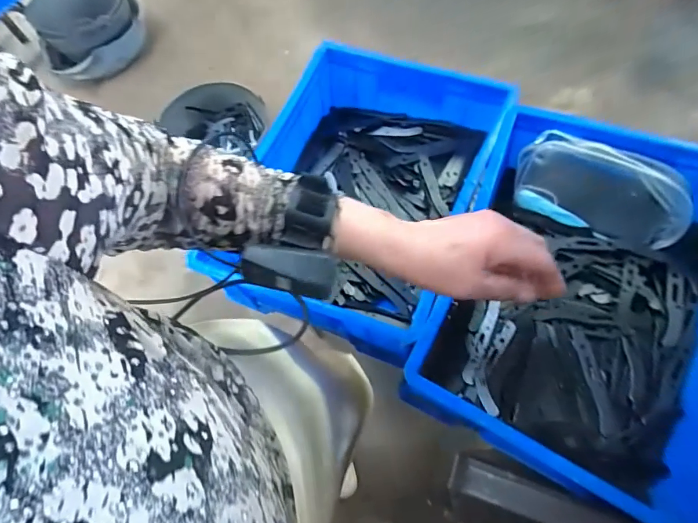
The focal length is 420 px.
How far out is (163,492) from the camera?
0.461 feet

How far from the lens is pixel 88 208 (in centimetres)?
18.3

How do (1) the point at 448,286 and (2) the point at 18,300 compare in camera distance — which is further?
(1) the point at 448,286

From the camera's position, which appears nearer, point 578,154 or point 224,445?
point 224,445

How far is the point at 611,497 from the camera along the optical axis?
39.0cm

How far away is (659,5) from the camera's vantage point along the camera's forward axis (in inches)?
65.25

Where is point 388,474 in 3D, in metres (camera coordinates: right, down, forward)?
(0.105, 0.586, 1.171)

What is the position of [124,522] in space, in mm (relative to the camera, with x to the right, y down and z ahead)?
(-72, 83, 130)

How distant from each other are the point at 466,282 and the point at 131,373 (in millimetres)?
241

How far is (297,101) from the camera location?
64.4 centimetres

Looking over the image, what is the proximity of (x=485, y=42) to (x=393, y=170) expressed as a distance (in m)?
1.663

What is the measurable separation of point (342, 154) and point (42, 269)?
1.949ft

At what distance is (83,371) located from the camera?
0.137 meters

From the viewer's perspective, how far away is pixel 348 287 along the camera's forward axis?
1.952 ft

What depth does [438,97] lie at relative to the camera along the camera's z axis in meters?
0.663

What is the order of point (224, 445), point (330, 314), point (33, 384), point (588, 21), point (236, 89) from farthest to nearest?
point (588, 21) > point (236, 89) > point (330, 314) > point (224, 445) > point (33, 384)

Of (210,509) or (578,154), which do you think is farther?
(578,154)

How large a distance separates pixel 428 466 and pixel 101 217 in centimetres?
115.0

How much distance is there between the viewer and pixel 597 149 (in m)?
0.551

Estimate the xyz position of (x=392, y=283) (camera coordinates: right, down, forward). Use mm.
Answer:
(61, 31, 605)

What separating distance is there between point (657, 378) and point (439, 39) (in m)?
1.944

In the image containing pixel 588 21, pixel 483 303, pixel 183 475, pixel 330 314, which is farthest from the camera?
pixel 588 21

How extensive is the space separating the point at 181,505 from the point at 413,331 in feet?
1.114
